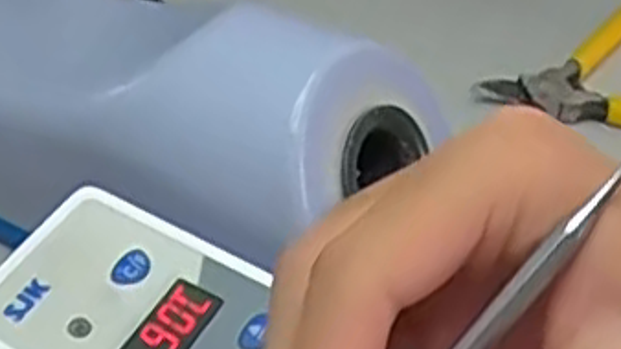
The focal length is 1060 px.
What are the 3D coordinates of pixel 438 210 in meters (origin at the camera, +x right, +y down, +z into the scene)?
(0.023, 0.007, 0.195)

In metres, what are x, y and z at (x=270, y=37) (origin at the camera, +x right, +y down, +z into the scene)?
(-0.011, -0.039, 0.300)

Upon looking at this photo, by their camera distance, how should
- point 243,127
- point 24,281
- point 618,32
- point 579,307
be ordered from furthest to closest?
point 618,32 → point 243,127 → point 24,281 → point 579,307

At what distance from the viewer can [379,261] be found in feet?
0.625

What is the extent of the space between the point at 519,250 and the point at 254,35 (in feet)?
0.415

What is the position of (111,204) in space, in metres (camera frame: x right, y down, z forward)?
(-0.054, 0.008, 0.283)

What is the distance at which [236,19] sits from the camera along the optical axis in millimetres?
308

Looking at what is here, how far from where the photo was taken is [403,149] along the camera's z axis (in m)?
0.313

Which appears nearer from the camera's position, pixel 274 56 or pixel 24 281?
pixel 24 281

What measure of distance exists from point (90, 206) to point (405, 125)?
0.094 metres

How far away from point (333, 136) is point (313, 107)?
1.0 centimetres

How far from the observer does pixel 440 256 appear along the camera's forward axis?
193mm

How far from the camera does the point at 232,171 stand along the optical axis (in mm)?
288

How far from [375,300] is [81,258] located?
4.27 inches

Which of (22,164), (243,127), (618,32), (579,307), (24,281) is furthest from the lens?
(618,32)

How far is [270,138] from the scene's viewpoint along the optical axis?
0.284 meters

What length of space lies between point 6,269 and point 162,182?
0.055 metres

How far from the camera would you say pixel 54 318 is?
257mm

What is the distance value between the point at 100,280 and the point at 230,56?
0.251 feet

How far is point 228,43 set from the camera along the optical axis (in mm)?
304

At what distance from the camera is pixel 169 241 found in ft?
0.909

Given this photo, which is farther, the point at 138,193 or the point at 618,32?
the point at 618,32

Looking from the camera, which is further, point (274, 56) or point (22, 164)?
point (22, 164)
